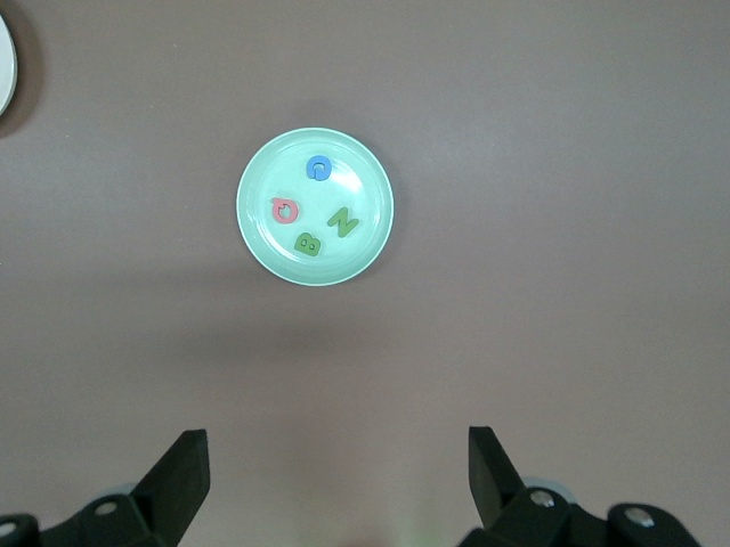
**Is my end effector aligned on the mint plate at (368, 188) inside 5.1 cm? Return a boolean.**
False

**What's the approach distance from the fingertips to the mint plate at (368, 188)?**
Estimated 0.423 m.

